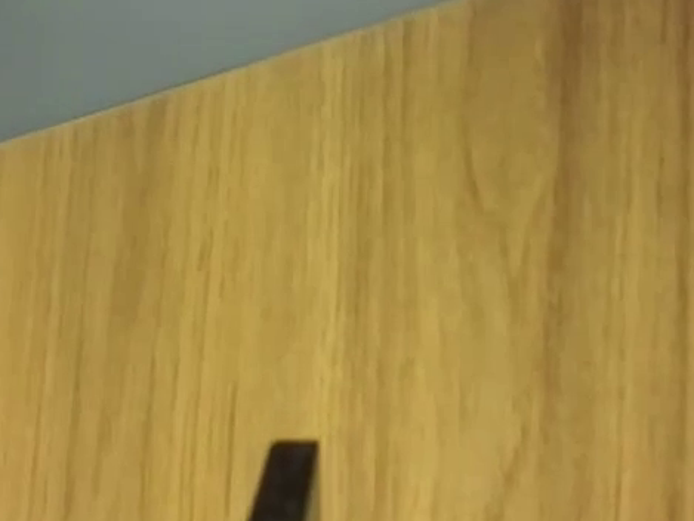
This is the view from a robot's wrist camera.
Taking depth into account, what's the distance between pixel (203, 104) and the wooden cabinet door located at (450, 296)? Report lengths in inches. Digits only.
3.9
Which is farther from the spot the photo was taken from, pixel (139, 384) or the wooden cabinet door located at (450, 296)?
pixel (139, 384)
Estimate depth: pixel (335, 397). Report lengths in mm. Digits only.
229
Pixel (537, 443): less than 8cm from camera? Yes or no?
No.
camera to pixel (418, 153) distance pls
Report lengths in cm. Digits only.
22.8
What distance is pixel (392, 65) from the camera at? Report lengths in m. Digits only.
0.238
